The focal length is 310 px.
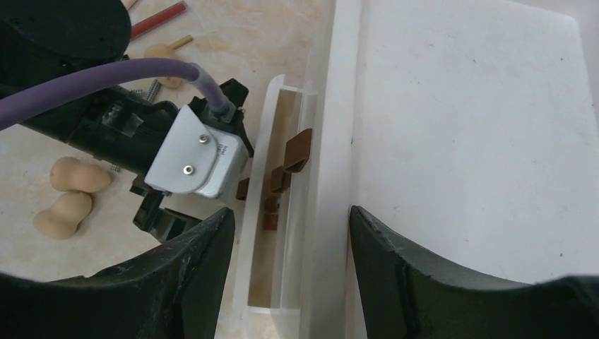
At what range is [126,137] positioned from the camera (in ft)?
0.71

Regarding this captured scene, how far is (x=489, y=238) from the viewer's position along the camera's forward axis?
161 mm

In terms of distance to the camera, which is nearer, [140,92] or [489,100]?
[489,100]

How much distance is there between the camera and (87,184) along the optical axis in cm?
33.1

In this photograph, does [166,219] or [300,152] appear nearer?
[300,152]

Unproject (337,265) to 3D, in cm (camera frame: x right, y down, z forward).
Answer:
(1.6, 4.1, 13.4)

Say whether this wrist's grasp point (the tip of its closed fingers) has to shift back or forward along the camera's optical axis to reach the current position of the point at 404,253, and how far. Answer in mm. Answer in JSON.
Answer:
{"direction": "back", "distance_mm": 60}

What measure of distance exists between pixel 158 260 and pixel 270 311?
290 mm

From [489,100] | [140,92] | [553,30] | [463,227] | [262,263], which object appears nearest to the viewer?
[463,227]

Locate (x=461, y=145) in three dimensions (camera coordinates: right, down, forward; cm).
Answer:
(9.2, -1.5, 17.3)

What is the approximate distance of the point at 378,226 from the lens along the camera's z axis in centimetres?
11.5

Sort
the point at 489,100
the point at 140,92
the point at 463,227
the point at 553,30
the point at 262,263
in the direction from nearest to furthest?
the point at 463,227, the point at 489,100, the point at 553,30, the point at 262,263, the point at 140,92

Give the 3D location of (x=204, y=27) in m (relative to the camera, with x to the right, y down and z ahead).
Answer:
(-0.137, -0.206, 0.436)

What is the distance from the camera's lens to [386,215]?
0.15 metres

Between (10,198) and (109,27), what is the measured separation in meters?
0.30

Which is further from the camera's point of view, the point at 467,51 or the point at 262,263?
the point at 262,263

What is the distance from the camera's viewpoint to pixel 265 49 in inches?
17.49

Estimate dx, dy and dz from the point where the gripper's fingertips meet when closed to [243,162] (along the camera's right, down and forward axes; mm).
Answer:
(-33, -26, 52)

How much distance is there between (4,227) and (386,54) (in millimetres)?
422

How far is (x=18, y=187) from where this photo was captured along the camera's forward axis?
342 mm

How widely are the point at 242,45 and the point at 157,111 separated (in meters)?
0.25

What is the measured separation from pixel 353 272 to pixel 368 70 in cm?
11.1

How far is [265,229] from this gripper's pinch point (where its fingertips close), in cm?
23.0

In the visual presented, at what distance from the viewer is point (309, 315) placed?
12.7 centimetres

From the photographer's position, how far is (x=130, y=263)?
82 mm

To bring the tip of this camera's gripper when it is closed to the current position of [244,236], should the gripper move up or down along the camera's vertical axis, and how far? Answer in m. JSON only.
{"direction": "down", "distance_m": 0.057}

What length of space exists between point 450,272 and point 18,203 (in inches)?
17.30
